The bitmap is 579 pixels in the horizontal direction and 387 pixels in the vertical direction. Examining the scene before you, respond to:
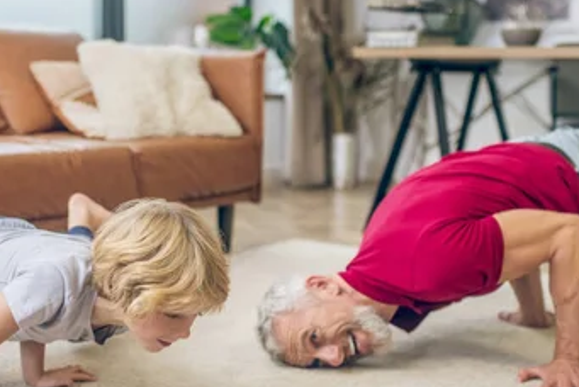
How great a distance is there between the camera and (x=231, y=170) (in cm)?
317

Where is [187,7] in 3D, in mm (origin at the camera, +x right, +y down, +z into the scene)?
(-610, -1105, 5086)

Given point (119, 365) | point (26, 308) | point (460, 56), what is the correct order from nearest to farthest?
1. point (26, 308)
2. point (119, 365)
3. point (460, 56)

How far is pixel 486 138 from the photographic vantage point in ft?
16.5

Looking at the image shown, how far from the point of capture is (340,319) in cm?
179

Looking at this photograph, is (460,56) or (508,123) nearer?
(460,56)

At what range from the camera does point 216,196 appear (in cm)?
313

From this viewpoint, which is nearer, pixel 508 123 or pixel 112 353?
pixel 112 353

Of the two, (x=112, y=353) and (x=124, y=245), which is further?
(x=112, y=353)

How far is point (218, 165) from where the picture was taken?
3095mm

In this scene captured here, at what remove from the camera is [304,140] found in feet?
16.9

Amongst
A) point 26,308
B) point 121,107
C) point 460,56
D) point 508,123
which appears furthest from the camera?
point 508,123

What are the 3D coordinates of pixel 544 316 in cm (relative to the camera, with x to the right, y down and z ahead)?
(69, 33, 230)

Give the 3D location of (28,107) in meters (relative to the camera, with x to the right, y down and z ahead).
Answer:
(-0.97, -0.32, 3.09)

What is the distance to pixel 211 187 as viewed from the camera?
3.08 m

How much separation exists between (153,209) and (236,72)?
78.1 inches

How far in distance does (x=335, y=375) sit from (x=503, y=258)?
44cm

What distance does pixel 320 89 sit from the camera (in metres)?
5.20

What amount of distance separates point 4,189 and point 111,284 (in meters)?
1.16

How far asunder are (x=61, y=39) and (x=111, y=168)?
3.16ft

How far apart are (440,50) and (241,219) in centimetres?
117

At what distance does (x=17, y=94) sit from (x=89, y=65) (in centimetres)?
29

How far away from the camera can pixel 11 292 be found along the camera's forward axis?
1320mm
